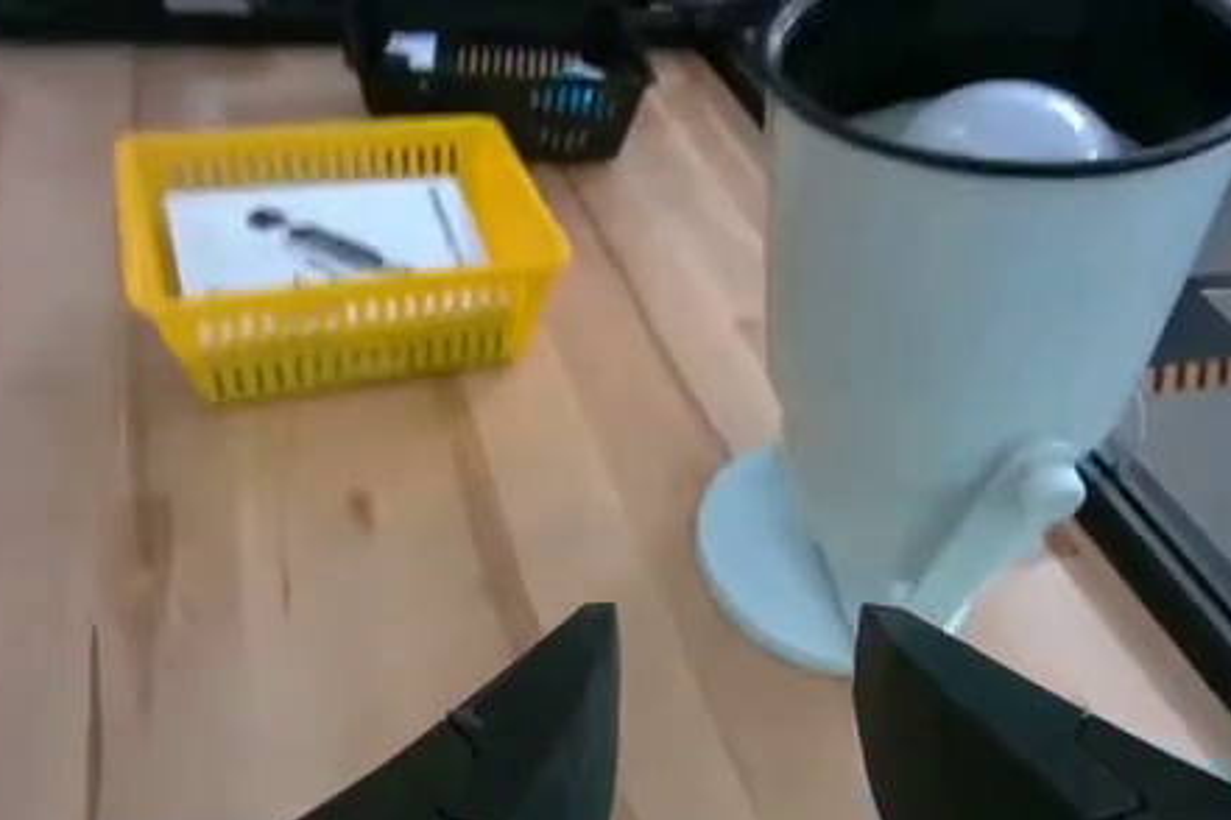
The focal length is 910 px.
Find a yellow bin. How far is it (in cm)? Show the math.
Pixel: (272, 344)
Endpoints: (124, 271), (567, 243)
Size in the image = sqrt((567 - 124)^2 + (271 - 243)^2) = 444 px
Physical size ≈ 15.3 cm
Depth = focal length * physical size / size in the image = 910 * 15.3 / 444 = 31.4 cm
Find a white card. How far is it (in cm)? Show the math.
Pixel: (277, 235)
Endpoints: (170, 243), (477, 227)
Size in the image = sqrt((477 - 170)^2 + (243 - 227)^2) = 307 px
Physical size ≈ 11.6 cm
Depth = focal length * physical size / size in the image = 910 * 11.6 / 307 = 34.4 cm
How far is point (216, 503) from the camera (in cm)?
31.3
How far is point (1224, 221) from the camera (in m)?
2.560
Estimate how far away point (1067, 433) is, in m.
0.222
